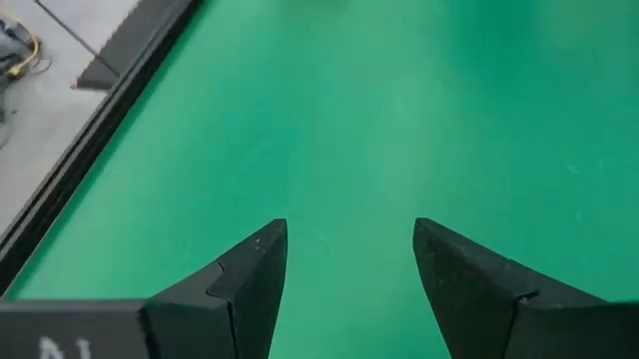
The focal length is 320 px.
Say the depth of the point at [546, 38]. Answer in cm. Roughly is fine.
roughly 31 cm
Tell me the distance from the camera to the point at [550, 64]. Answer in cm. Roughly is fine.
roughly 30 cm
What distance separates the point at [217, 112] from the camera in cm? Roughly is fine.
roughly 34 cm
